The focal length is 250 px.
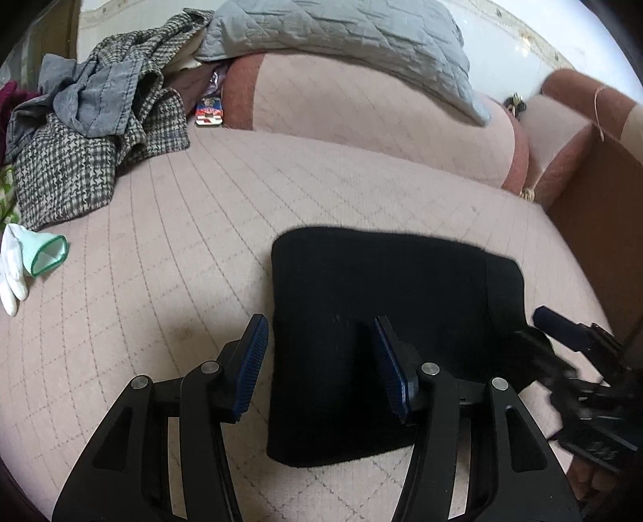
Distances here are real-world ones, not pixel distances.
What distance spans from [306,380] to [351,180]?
0.965ft

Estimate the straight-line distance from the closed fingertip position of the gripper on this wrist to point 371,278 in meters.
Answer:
0.047

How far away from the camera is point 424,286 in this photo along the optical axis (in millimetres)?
156

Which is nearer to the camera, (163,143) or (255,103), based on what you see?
(163,143)

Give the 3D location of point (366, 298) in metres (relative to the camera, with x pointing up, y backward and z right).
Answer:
(-0.020, -0.141, 0.028)

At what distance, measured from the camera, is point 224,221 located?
240 millimetres

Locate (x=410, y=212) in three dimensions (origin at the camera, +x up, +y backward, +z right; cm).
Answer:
(6.9, -30.9, 12.3)

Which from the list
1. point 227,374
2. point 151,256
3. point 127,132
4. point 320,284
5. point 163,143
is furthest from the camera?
point 163,143

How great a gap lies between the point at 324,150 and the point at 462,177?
1.059ft

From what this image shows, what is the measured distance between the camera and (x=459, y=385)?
6.9 cm

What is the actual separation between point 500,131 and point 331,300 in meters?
0.615

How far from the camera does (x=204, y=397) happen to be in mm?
61

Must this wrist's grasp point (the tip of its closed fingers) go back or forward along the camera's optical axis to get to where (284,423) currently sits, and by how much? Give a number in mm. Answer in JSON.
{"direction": "back", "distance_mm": 33}

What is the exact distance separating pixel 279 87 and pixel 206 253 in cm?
40.4

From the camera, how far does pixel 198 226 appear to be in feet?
0.752

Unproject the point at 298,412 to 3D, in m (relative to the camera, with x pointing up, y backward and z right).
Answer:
(-0.068, -0.098, -0.009)

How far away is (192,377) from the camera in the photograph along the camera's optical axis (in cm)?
6.8

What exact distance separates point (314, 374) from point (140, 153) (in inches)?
16.00

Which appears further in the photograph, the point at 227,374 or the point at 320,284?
the point at 320,284

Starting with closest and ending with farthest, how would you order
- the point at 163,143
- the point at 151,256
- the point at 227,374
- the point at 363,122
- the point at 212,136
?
the point at 227,374 < the point at 151,256 < the point at 163,143 < the point at 212,136 < the point at 363,122

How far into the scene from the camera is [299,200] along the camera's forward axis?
28.4 cm

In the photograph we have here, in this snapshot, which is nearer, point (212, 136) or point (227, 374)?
point (227, 374)

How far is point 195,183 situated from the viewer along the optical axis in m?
0.281

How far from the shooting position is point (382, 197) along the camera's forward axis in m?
0.320

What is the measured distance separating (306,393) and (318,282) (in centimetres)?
6.3

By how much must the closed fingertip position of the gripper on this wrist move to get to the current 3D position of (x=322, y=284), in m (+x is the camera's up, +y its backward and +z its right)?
(0.023, -0.010, 0.003)

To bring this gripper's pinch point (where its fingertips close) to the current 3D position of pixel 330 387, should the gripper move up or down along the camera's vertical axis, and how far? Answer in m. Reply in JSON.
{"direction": "down", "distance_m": 0.022}
